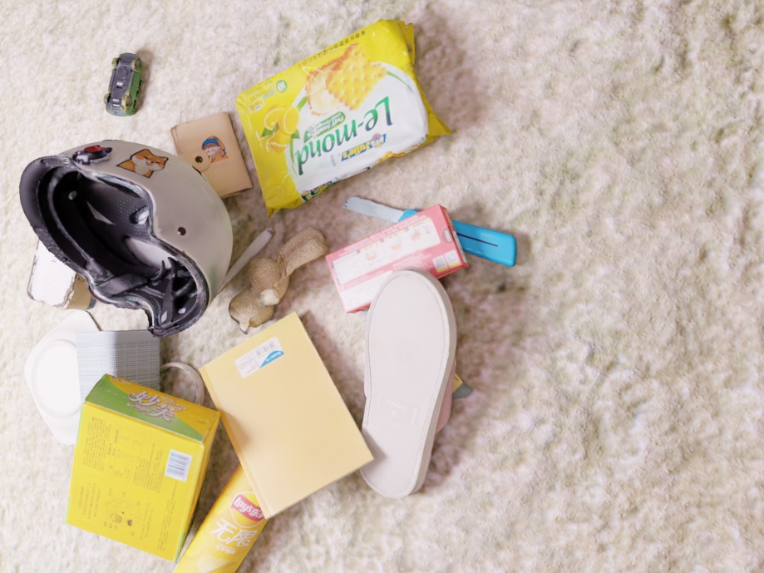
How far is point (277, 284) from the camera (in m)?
0.92
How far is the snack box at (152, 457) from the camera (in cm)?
95.1
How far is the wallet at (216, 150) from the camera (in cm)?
100.4
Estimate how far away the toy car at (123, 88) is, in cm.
108.4
